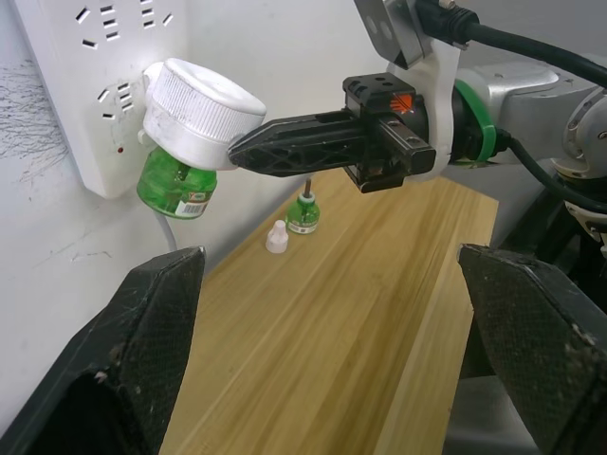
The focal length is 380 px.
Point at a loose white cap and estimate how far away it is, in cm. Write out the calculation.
Pixel: (276, 236)
Edges: (277, 220), (277, 253)
Size in pixels = 253 - 220 = 33 px
Real size: about 3.9 cm
Distance from the camera = focal length * real size / size in pixels = 380 * 3.9 / 33 = 44.9 cm
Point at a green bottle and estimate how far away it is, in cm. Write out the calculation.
Pixel: (173, 183)
Edges: (142, 172), (208, 201)
Size in pixels = sqrt((208 - 142)^2 + (201 - 172)^2) = 72 px
Real size: about 4.0 cm
Distance from the camera = focal length * real size / size in pixels = 380 * 4.0 / 72 = 21.1 cm
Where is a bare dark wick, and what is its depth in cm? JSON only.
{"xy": [307, 187], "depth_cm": 46.9}
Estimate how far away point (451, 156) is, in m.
0.225
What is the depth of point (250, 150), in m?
0.192
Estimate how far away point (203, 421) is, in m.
0.299
